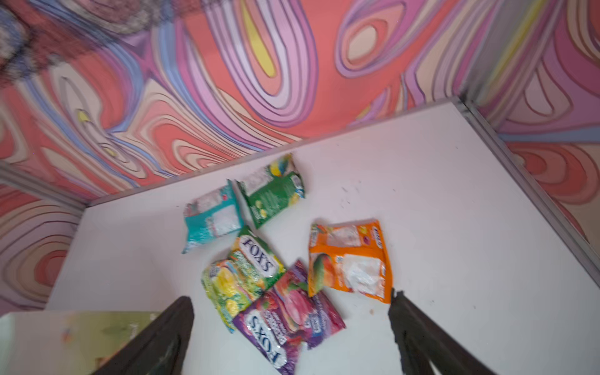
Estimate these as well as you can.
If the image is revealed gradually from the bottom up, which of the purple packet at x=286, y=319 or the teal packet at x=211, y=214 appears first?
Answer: the purple packet
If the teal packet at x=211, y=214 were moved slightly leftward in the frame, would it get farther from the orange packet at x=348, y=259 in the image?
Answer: yes
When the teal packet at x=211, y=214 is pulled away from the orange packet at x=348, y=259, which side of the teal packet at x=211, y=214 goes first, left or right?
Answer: left
